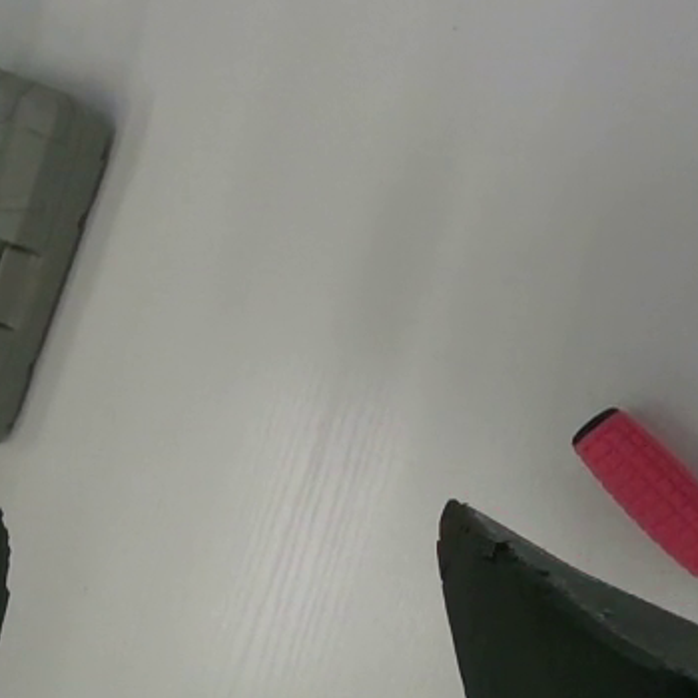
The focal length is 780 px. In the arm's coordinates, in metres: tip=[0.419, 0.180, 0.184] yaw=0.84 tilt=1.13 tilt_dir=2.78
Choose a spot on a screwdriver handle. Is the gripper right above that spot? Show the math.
Screwdriver handle: pixel (653, 491)
Where the gripper would land: (506, 521)
Offset right in the picture ≈ 0.052 m
Offset up in the picture ≈ 0.009 m
Picture right, in the arm's axes = (cos(yaw), sin(yaw)) = (cos(0.84), sin(0.84)) = (0.667, 0.745)
Picture up, in the arm's axes = (-sin(yaw), cos(yaw)) = (-0.745, 0.667)
Move = offset right × picture right + offset up × picture up = 0.052 × (0.667, 0.745) + 0.009 × (-0.745, 0.667) = (0.028, 0.045) m
Target = tip + move = (0.419, 0.180) + (0.028, 0.045) = (0.447, 0.225) m
Distance to move = √(0.028² + 0.045²) = 0.053 m
Lined up (within 0.02 m)? 0.053 ≥ 0.02, so no
